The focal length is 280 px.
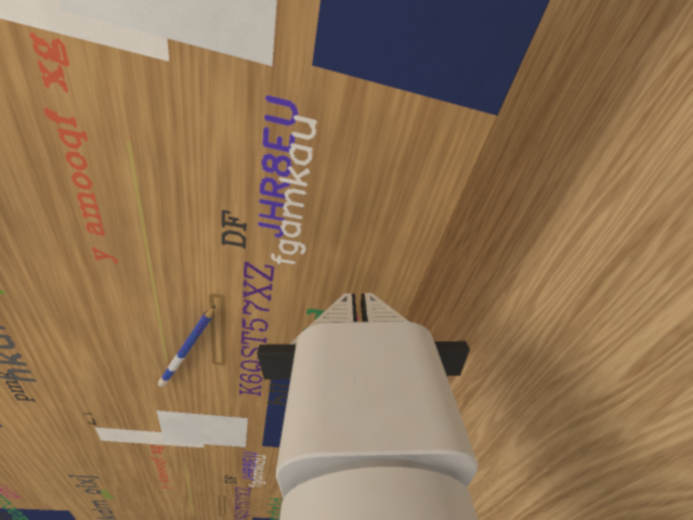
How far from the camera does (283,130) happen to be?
0.493 ft

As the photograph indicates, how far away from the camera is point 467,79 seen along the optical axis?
0.141m

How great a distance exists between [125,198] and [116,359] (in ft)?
0.521

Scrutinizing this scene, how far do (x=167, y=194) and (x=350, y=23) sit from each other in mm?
135

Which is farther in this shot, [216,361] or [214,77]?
[216,361]

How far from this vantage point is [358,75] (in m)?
0.138

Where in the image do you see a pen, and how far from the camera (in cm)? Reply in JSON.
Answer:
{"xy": [186, 346], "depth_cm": 22.7}

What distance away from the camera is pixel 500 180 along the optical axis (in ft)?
1.088

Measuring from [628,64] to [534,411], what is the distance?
0.918 ft

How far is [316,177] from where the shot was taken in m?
0.164

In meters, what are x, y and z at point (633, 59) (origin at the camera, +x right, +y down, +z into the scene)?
(0.211, -0.148, 0.205)

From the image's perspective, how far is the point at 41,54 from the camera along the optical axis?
0.426ft

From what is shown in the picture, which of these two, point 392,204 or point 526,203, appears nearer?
point 392,204

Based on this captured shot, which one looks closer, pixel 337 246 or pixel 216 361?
pixel 337 246

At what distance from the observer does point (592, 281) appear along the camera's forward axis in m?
0.207

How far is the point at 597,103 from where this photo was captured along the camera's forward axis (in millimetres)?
228

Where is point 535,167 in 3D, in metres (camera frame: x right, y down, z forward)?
(0.191, -0.093, 0.282)

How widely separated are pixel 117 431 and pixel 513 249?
469 mm
